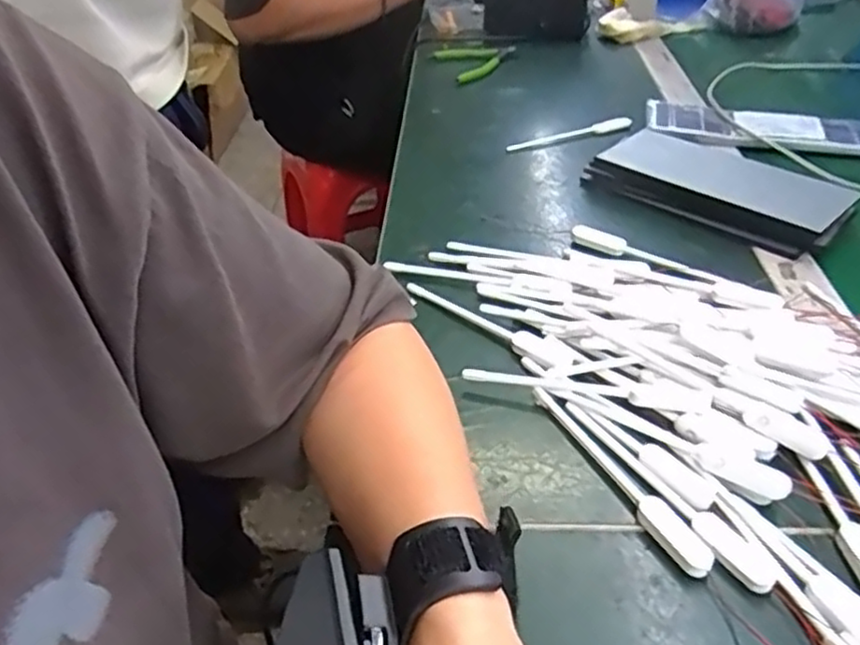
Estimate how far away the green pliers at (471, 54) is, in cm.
93.0
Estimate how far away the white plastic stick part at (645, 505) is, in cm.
38.6
